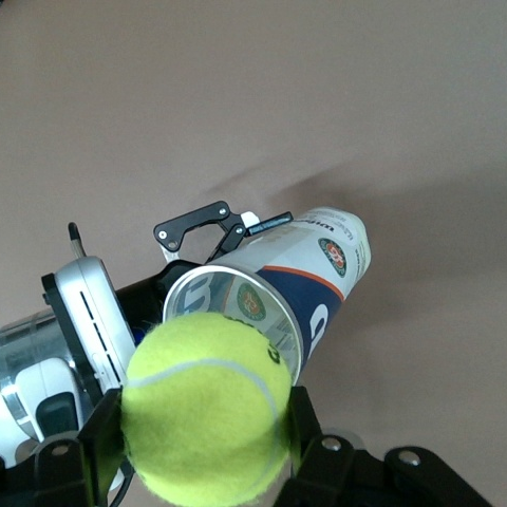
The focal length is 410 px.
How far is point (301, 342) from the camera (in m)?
0.196
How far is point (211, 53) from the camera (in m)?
0.385
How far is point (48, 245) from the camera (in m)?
0.557
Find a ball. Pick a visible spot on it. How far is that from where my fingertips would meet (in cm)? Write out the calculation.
Where the fingertips would meet: at (207, 404), depth ≈ 16.4 cm
Ball: at (205, 423), depth ≈ 12.7 cm
Ahead = object depth − fingertip depth = 12.7 − 16.4 = -3.7 cm
Right of the fingertips ≈ 0.2 cm
Down from the fingertips ≈ -0.7 cm
Straight-line distance = √(ahead² + right² + down²) = √((-3.7)² + 0.2² + (-0.7)²) = 3.8 cm
